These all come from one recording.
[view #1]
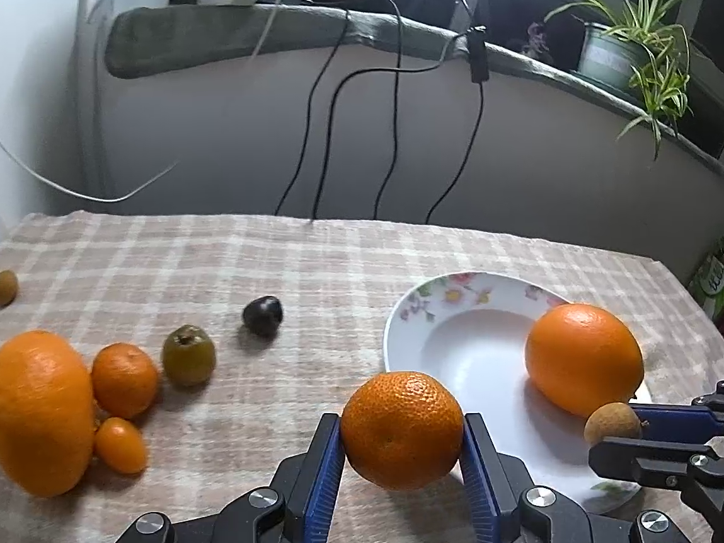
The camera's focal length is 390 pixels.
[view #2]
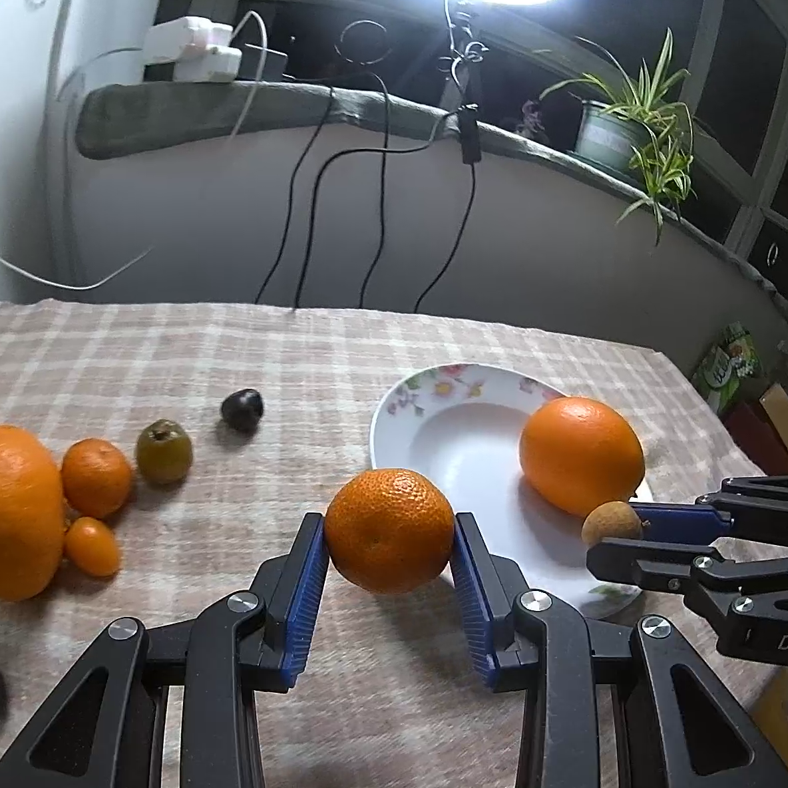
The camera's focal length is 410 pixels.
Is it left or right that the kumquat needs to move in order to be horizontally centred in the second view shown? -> right
